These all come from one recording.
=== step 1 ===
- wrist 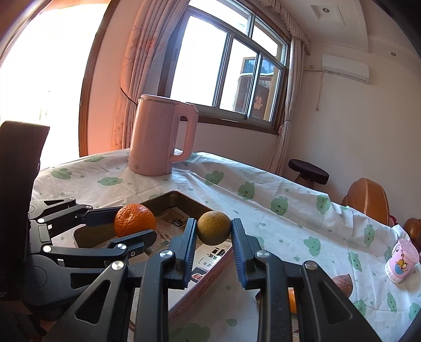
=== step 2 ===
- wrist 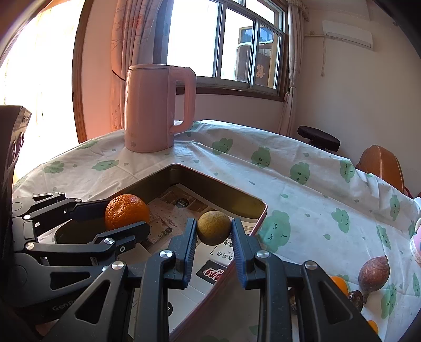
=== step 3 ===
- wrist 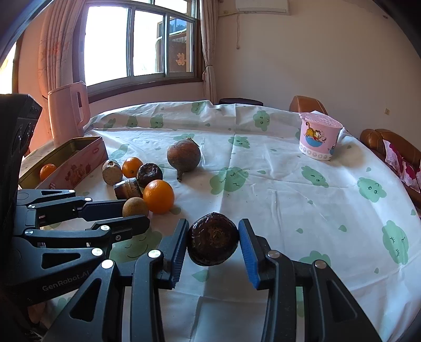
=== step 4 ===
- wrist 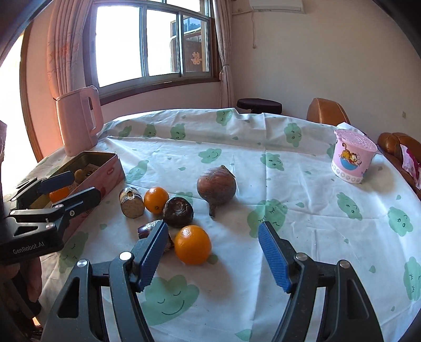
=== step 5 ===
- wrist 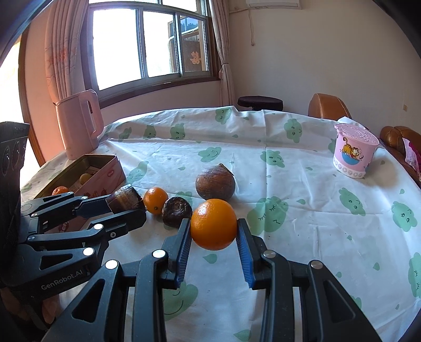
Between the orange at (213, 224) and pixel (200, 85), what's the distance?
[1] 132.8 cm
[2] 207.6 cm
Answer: [2] 207.6 cm
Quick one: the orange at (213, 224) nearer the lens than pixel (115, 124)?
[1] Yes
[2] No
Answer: [1] Yes
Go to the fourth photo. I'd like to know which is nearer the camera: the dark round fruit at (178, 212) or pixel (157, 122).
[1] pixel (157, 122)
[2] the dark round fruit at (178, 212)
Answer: [2] the dark round fruit at (178, 212)
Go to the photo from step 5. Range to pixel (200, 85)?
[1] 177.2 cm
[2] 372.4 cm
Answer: [1] 177.2 cm
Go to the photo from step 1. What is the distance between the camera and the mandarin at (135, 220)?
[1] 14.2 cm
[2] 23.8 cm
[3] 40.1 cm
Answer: [1] 14.2 cm
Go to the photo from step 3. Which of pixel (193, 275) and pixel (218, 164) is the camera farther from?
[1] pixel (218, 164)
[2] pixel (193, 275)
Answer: [1] pixel (218, 164)
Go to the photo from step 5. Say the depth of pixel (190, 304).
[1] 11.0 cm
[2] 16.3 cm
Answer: [1] 11.0 cm
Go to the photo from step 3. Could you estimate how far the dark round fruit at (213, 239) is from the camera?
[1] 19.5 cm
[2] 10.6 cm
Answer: [2] 10.6 cm
